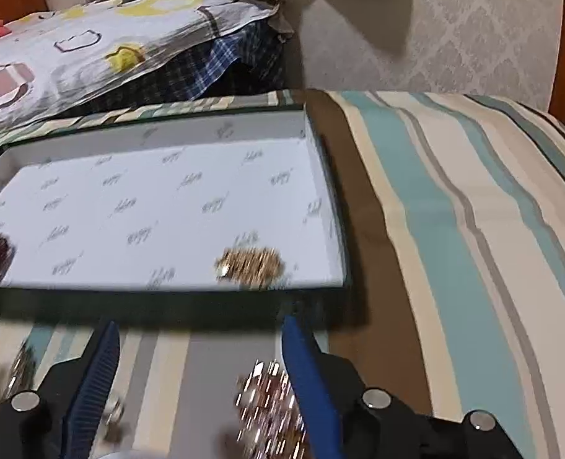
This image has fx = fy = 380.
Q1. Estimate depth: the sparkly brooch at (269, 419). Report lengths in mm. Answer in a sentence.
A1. The picture puts the sparkly brooch at (269, 419) at a depth of 149mm.

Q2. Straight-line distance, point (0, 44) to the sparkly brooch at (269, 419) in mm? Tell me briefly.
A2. Straight-line distance, point (0, 44) to the sparkly brooch at (269, 419): 1572mm.

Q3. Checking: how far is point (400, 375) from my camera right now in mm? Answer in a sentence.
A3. The distance between the camera and point (400, 375) comes out to 174mm.

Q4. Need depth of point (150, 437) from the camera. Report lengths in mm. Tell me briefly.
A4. The depth at point (150, 437) is 150mm.

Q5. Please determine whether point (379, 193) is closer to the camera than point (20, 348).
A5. no

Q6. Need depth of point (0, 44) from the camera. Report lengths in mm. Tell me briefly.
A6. From the lens, point (0, 44) is about 1024mm away.

